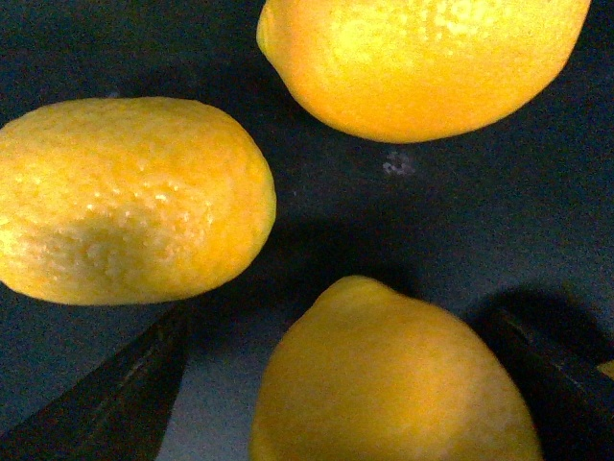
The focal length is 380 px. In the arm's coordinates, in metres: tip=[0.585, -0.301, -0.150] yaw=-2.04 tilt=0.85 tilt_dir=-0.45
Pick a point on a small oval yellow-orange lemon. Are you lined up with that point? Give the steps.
Small oval yellow-orange lemon: pixel (384, 384)
Spot straight below the gripper: (336, 320)
Offset right in the picture ≈ 0.006 m
Offset up in the picture ≈ -0.014 m
Picture right, in the arm's axes = (cos(yaw), sin(yaw)) = (cos(-2.04), sin(-2.04)) = (-0.452, -0.892)
Picture up, in the arm's axes = (-sin(yaw), cos(yaw)) = (0.892, -0.452)
Move = offset right × picture right + offset up × picture up = 0.006 × (-0.452, -0.892) + (-0.014) × (0.892, -0.452) = (-0.015, 0.001) m
Target = tip + move = (0.585, -0.301) + (-0.015, 0.001) = (0.570, -0.300) m
Distance to move = √((-0.015)² + 0.001²) = 0.015 m
Lined up (within 0.02 m)? 0.015 < 0.02, so yes
